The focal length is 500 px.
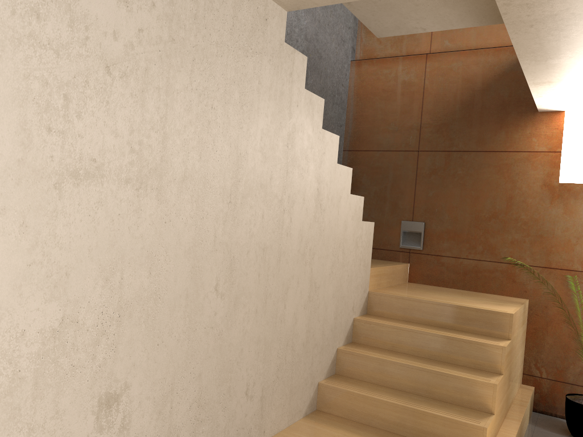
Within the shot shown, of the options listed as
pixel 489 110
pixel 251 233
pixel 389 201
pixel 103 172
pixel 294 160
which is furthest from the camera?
pixel 389 201

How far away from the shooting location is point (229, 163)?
2.33m

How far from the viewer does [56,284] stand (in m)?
1.62

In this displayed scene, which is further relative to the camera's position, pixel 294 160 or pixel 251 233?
pixel 294 160

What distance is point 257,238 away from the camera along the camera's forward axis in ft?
8.45

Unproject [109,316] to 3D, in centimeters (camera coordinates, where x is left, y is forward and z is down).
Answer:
(65, 181, 35)

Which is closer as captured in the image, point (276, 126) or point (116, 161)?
point (116, 161)

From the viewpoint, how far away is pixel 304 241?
3010 millimetres

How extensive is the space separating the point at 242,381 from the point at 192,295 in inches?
25.2

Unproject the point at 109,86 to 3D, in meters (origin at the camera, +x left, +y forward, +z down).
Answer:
(0.63, 1.74, -0.45)

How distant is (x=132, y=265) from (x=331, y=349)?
1.92 m

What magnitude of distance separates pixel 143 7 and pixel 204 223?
89 cm

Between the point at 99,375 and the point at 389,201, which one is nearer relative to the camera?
the point at 99,375

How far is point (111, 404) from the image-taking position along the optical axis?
6.06 ft

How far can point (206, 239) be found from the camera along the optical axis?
2.24 metres

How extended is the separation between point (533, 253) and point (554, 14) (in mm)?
2384

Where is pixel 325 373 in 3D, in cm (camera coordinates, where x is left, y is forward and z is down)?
(-23, 340, 104)

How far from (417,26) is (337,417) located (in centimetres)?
266

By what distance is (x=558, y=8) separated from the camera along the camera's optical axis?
2.35 metres

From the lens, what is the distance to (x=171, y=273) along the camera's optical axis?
6.77 ft

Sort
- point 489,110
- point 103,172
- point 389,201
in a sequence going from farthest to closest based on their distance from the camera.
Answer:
1. point 389,201
2. point 489,110
3. point 103,172

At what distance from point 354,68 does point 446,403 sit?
3409 millimetres

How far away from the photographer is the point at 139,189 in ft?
6.19
